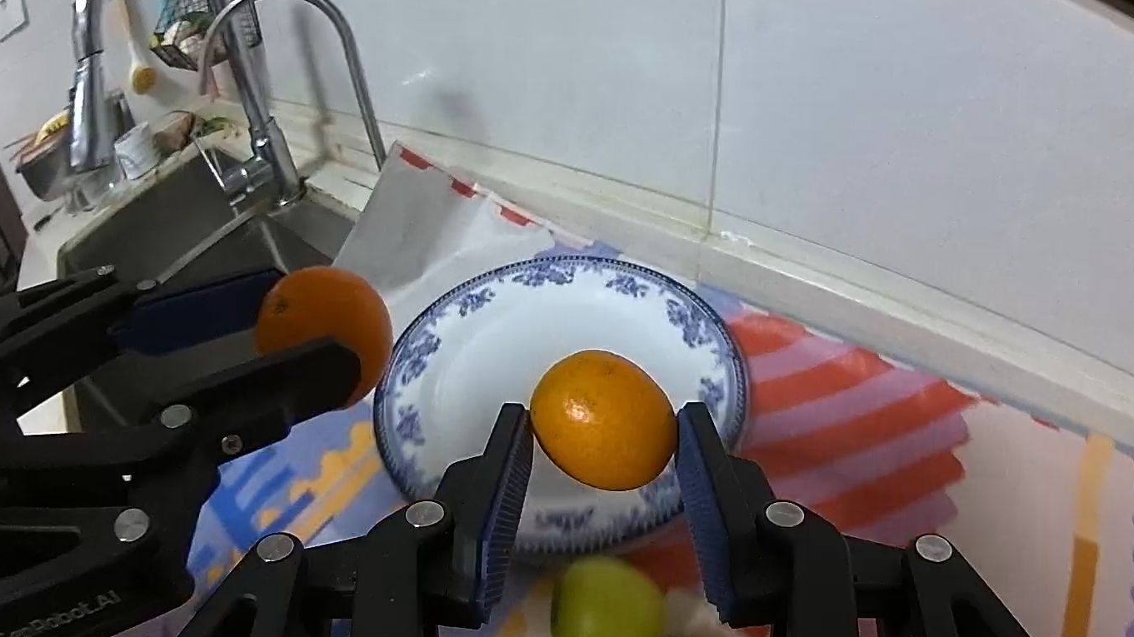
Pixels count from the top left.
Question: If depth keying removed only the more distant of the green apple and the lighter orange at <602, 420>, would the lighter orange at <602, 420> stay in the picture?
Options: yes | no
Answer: yes

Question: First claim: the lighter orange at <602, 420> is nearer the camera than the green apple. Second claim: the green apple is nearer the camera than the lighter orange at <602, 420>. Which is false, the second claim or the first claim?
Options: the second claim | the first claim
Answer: the second claim

